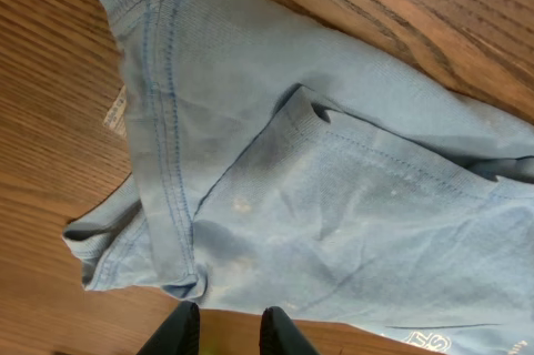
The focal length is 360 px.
Operator: Please report the left/right offset of the dusty blue garment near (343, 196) from the gripper. Answer in cm. Roughly is fine.
Robot: Right: 5 centimeters
